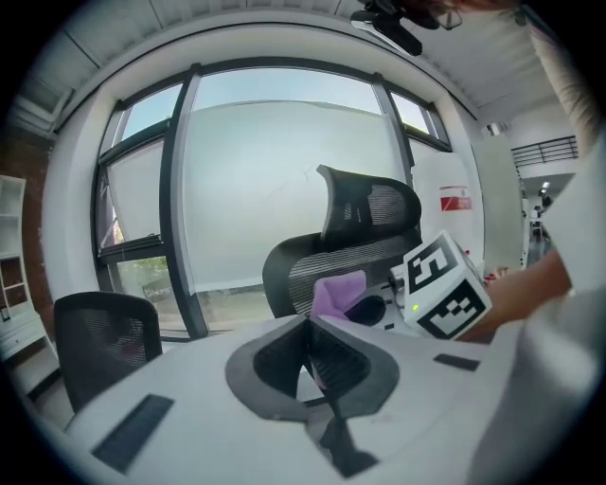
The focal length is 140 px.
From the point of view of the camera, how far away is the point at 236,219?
805mm

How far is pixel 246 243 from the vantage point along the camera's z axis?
0.829m

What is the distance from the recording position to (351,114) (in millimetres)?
870

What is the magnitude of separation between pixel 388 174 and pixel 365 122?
18.52 inches

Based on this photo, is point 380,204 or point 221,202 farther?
point 221,202

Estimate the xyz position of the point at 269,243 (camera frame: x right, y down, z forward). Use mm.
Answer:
(-210, 4, 854)

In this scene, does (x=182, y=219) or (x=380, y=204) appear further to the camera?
(x=182, y=219)

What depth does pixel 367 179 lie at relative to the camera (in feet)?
1.122

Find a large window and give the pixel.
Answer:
[265, 170]

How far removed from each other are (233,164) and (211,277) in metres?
0.721

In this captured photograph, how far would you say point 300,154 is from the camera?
83.8cm

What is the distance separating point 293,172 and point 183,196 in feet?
2.362

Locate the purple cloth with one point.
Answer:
(336, 292)

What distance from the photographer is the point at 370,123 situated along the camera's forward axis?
35.62 inches

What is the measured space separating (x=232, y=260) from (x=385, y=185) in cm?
86.0

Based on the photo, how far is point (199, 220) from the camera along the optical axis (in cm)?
76.2

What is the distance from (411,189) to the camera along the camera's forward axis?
1.117 ft

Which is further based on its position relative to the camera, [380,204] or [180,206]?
[180,206]

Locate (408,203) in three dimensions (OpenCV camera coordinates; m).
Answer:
(0.301, -0.115, 0.351)
